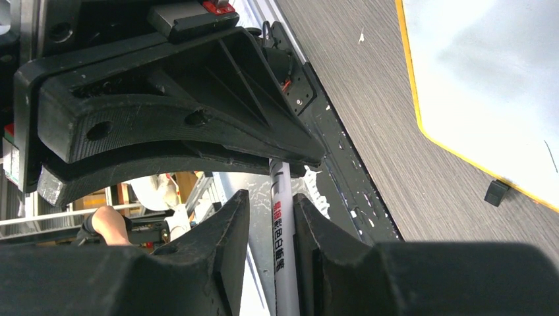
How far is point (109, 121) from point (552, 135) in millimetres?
247

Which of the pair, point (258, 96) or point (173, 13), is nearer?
point (173, 13)

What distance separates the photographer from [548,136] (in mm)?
185

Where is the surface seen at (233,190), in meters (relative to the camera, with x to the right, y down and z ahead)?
(-0.116, 0.079, 0.782)

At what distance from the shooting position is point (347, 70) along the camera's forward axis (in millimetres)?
443

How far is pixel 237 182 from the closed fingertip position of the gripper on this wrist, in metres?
0.621

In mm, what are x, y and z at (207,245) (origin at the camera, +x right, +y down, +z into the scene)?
(-19, 23, 77)

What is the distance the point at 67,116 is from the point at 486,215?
366 mm

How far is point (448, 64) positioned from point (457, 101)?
36mm

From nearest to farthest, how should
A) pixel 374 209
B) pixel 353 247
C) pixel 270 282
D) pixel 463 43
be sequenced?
pixel 353 247 → pixel 463 43 → pixel 374 209 → pixel 270 282

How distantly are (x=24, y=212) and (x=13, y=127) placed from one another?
3831mm

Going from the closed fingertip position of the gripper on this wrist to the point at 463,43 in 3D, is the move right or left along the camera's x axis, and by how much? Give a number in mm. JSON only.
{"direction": "right", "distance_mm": 125}

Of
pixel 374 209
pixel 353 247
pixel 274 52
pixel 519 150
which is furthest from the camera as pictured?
pixel 274 52

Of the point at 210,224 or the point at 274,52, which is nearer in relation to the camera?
the point at 210,224

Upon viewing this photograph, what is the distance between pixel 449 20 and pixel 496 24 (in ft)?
0.094

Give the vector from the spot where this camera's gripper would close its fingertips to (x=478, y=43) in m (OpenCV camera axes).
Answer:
(0.128, -0.091, 0.024)

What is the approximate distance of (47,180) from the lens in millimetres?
90

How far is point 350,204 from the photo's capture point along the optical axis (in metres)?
0.453

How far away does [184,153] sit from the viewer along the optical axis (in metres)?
0.119

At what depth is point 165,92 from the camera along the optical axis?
0.317ft

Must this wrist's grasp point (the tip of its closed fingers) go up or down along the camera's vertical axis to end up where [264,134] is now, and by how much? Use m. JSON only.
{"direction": "up", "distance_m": 0.030}

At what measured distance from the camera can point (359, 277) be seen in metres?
0.044

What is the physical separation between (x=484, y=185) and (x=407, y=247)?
336 millimetres

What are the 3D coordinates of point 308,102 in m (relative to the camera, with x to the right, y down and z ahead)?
(0.057, -0.106, 0.508)

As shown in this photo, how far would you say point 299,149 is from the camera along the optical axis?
0.465ft

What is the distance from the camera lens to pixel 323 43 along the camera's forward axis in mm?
480

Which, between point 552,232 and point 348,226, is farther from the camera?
point 348,226
